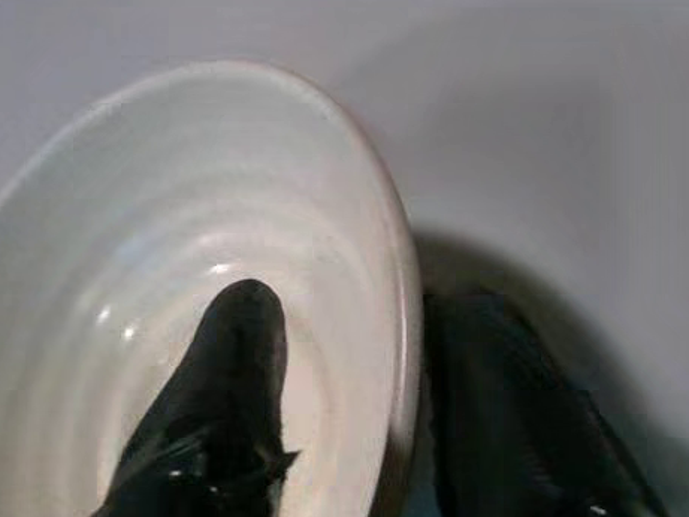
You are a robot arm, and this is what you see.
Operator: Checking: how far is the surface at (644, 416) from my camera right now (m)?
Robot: 0.127
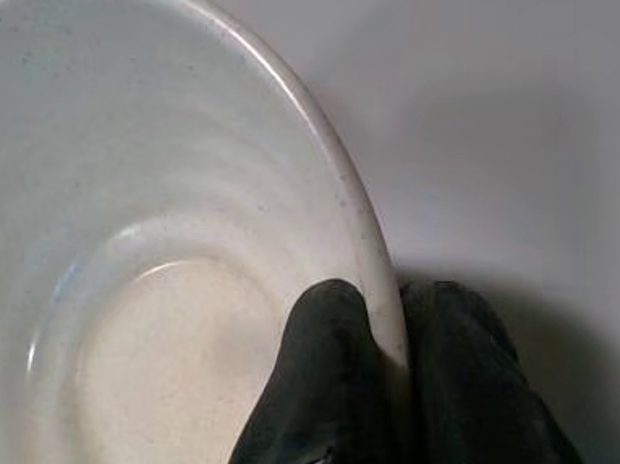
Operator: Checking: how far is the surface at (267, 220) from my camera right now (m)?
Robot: 0.134
